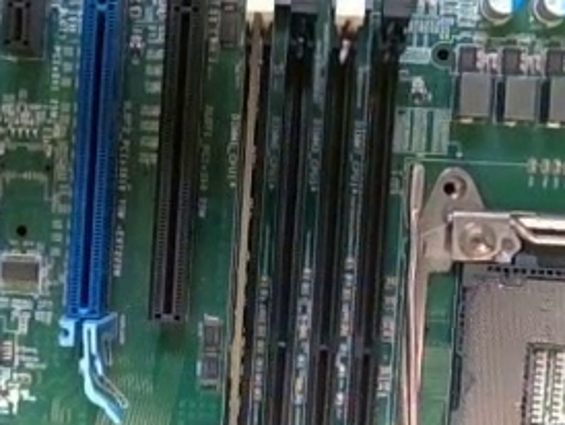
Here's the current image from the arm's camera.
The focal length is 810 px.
* **range to the point at (x=495, y=29):** 20.7 cm
* **range to the point at (x=333, y=186):** 20.1 cm
* **range to the point at (x=13, y=300):** 20.1 cm
